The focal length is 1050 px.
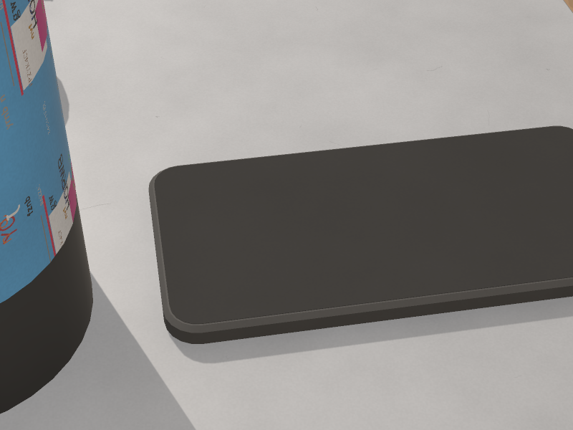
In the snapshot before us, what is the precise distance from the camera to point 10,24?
227 mm

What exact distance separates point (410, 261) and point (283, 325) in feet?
0.15

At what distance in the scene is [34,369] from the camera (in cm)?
28.6

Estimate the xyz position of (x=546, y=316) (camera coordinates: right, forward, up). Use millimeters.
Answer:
(78, 314, -30)

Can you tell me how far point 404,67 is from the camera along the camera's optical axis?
0.41 meters

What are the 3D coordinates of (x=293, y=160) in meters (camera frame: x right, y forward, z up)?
(0.002, 0.352, 0.018)

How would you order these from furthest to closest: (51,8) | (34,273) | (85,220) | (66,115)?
(51,8) → (66,115) → (85,220) → (34,273)

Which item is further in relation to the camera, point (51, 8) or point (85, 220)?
point (51, 8)

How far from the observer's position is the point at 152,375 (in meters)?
0.30

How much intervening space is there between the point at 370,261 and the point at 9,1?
0.459ft

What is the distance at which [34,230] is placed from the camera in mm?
261

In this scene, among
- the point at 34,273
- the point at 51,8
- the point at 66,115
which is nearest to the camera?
the point at 34,273

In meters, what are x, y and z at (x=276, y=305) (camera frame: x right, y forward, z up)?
(-0.003, 0.305, -0.026)

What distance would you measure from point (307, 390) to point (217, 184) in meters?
0.08

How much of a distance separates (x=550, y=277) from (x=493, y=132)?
7.0 cm

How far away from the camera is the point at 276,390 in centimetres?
29.3

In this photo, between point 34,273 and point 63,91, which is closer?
point 34,273

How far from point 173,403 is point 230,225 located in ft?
0.21

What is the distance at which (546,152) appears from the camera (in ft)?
1.17

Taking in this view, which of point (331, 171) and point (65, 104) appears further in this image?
point (65, 104)

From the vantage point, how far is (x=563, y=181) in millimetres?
346

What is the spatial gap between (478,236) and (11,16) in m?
0.16

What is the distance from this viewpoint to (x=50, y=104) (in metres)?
0.26
